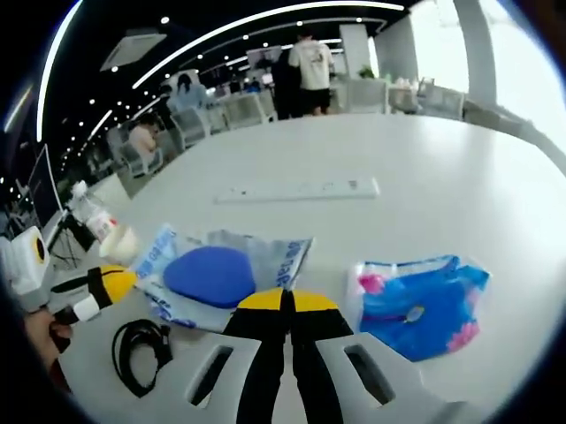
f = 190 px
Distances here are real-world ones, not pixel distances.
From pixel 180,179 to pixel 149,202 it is 12.1 cm.
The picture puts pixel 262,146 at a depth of 54.2 cm.
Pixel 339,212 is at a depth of 25.3 cm.
